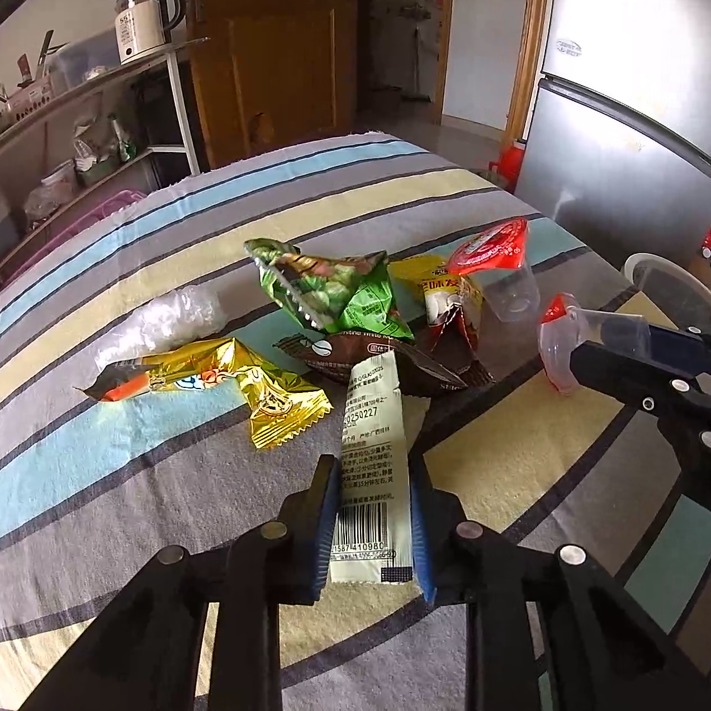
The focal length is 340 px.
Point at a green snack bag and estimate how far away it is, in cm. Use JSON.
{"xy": [328, 295], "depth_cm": 11.2}
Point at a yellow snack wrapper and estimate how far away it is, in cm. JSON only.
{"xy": [285, 404], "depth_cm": 12.8}
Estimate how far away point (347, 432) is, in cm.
12.4
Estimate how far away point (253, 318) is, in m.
0.17
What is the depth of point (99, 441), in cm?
12.8
